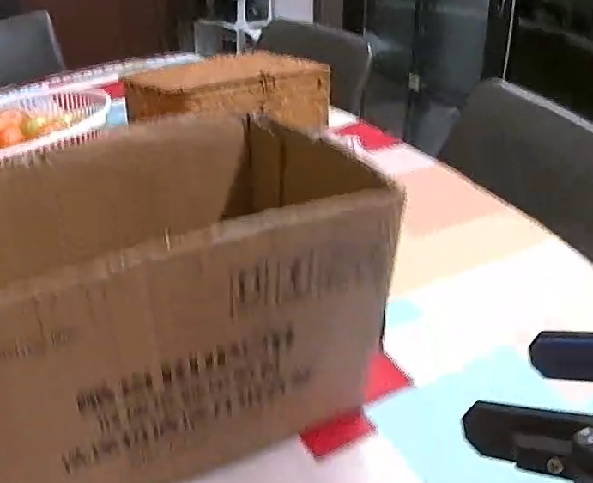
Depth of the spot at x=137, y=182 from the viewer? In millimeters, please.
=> 320 mm.
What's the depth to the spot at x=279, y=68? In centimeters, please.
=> Somewhere near 70.7 cm.
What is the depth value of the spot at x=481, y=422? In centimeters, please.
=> Depth: 14.8 cm.
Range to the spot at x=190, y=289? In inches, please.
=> The camera is 7.8 in from the spot at x=190, y=289.
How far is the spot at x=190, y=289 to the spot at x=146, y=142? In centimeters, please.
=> About 14.8 cm.
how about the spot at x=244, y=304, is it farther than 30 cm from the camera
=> no
